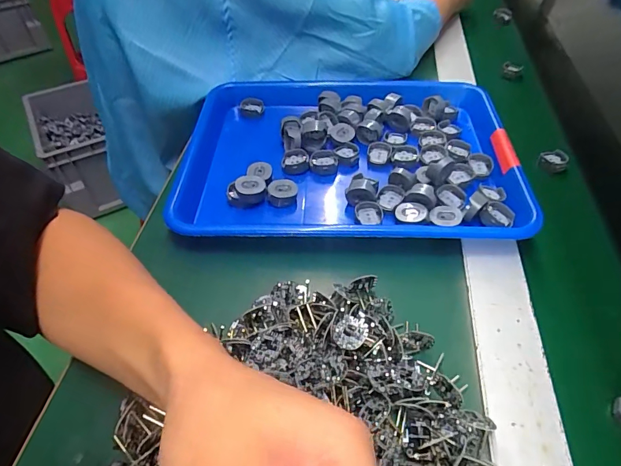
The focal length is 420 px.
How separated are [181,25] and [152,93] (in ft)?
0.302

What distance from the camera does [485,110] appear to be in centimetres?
50.7

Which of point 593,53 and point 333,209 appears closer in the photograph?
point 333,209

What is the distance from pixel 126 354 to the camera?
0.221m

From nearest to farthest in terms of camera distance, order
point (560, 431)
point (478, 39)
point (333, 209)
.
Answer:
1. point (560, 431)
2. point (333, 209)
3. point (478, 39)

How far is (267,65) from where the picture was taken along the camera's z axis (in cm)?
53.0

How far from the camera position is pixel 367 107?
1.585ft

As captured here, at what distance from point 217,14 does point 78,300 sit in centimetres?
38.7

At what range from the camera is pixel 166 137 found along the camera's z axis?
598 millimetres

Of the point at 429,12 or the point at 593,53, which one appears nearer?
the point at 429,12

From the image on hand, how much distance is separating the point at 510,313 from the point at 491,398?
74 millimetres

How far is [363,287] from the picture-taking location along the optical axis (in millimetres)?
341

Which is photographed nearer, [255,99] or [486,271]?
[486,271]

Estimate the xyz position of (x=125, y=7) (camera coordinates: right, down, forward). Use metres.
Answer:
(-0.219, -0.267, 0.500)

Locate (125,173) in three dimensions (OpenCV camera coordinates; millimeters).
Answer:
(-328, -106, 750)

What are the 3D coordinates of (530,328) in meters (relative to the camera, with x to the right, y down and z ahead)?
(0.170, 0.074, 0.319)

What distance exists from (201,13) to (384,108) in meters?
0.248

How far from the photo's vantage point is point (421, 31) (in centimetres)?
57.8

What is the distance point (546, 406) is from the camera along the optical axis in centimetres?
27.9

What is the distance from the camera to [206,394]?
0.168 metres

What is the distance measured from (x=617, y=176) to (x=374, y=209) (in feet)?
4.011

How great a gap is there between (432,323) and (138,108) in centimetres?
49.5

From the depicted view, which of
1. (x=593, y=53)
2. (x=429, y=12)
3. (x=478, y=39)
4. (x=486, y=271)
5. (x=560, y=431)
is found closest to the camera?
(x=560, y=431)
